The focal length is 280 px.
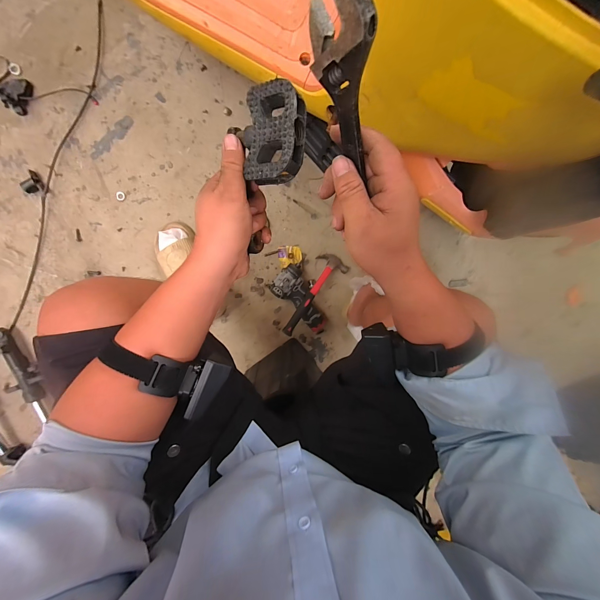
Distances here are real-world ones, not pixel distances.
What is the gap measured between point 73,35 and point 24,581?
1.133 meters

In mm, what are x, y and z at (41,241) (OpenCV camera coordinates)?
(-736, -166, 787)

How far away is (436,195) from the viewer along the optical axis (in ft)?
1.974

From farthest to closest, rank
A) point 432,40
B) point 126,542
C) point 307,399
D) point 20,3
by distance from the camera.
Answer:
point 20,3 → point 307,399 → point 432,40 → point 126,542

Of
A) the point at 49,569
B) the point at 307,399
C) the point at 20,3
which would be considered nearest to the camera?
the point at 49,569

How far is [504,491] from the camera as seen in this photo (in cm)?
24.0

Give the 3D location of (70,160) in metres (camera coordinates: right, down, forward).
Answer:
(-0.641, -0.391, 0.773)

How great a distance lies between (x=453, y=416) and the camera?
0.292 metres

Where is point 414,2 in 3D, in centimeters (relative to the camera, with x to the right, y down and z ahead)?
(11.2, -29.3, 27.3)

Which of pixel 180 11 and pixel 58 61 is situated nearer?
pixel 180 11

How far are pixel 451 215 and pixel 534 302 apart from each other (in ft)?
2.625

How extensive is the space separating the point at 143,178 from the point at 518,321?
147.4 cm

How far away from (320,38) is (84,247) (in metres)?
0.891

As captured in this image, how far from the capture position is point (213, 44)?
539 mm

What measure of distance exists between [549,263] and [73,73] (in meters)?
1.662

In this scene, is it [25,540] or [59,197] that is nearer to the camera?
[25,540]

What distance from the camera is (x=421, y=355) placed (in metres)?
0.292

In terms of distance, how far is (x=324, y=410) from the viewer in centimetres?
43.0

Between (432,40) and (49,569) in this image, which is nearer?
(49,569)

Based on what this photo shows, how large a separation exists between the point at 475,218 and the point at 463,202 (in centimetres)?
5.6

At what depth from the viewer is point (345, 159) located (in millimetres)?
241

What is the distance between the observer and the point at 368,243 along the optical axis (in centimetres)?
24.1

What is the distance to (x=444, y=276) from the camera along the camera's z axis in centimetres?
100.2
